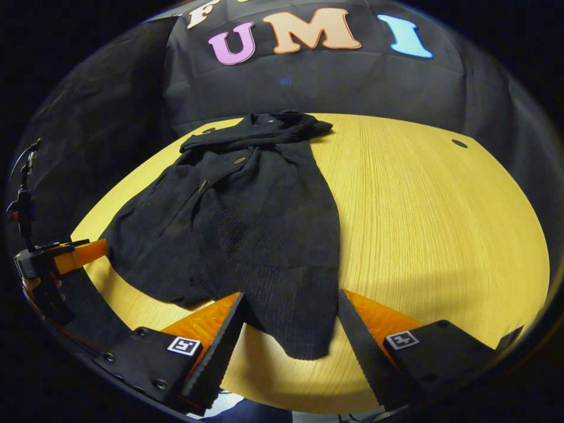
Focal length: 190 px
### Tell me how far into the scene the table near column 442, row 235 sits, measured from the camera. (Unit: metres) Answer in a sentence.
The table near column 442, row 235 appears at a camera distance of 0.167 metres.

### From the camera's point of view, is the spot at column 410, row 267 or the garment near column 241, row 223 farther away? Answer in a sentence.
Of the garment near column 241, row 223 and the spot at column 410, row 267, the one farther from the camera is the garment near column 241, row 223.

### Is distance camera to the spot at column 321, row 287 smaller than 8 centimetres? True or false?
False.

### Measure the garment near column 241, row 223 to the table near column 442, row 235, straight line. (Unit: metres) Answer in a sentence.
A straight line from the garment near column 241, row 223 to the table near column 442, row 235 would be 0.235 metres long.

